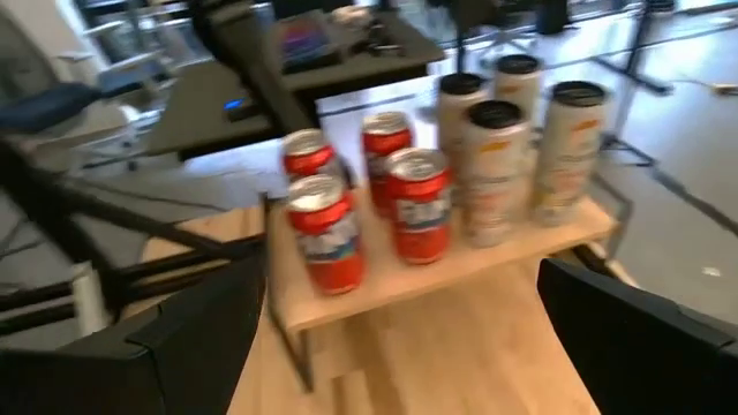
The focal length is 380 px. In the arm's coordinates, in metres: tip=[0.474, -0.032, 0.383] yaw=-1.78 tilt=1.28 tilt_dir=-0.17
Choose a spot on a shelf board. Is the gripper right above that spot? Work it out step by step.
Shelf board: at (396, 281)
Going straight down, the gripper lands: below the picture
Offset right in the picture ≈ -0.017 m
Offset up in the picture ≈ 0.200 m
Picture right, in the arm's axes = (cos(yaw), sin(yaw)) = (cos(-1.78), sin(-1.78)) = (-0.208, -0.978)
Picture up, in the arm's axes = (-sin(yaw), cos(yaw)) = (0.978, -0.208)
Move = offset right · picture right + offset up · picture up = -0.017 · (-0.208, -0.978) + 0.200 · (0.978, -0.208) = (0.199, -0.025) m
Goal = tip + move = (0.474, -0.032) + (0.199, -0.025) = (0.673, -0.057) m
Length of the move = √(0.199² + (-0.025)²) = 0.201 m
Lined up (within 0.02 m)? 0.201 ≥ 0.02, so no
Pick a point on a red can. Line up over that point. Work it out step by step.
Red can: at (308, 159)
Going straight down, the gripper lands: below the picture
Offset right in the picture ≈ -0.097 m
Offset up in the picture ≈ 0.275 m
Picture right, in the arm's axes = (cos(yaw), sin(yaw)) = (cos(-1.78), sin(-1.78)) = (-0.208, -0.978)
Picture up, in the arm's axes = (-sin(yaw), cos(yaw)) = (0.978, -0.208)
Move = offset right · picture right + offset up · picture up = -0.097 · (-0.208, -0.978) + 0.275 · (0.978, -0.208) = (0.289, 0.038) m
Goal = tip + move = (0.474, -0.032) + (0.289, 0.038) = (0.763, 0.006) m
Length of the move = √(0.289² + 0.038²) = 0.291 m
Lined up already (within 0.02 m)? 0.291 ≥ 0.02, so no
